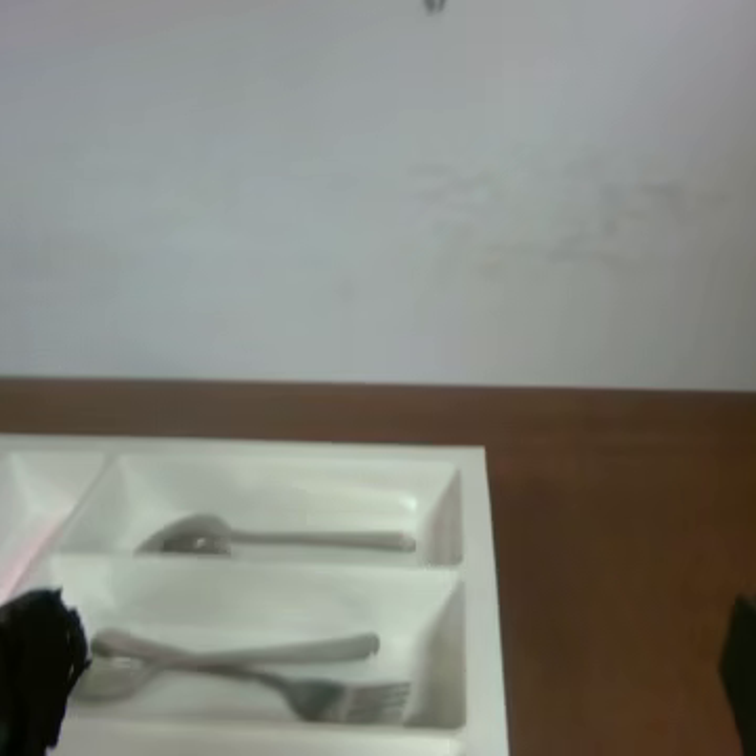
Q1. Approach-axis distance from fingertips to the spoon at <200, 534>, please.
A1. 29.9 centimeters

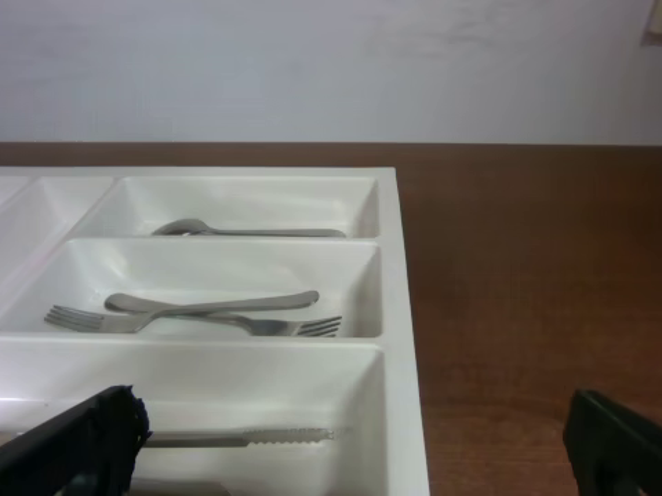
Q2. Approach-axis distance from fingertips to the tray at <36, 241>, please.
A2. 29.4 centimeters

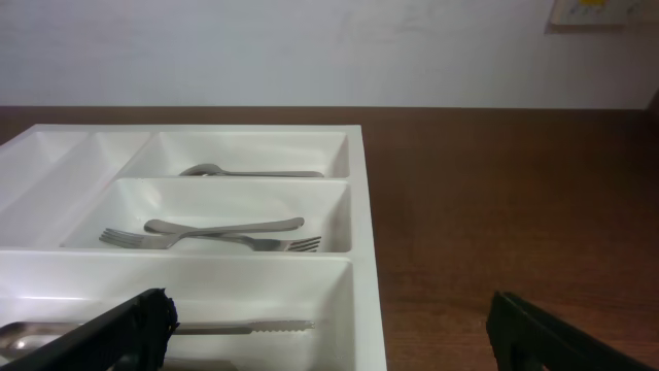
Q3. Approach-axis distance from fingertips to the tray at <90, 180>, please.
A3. 28.9 centimeters

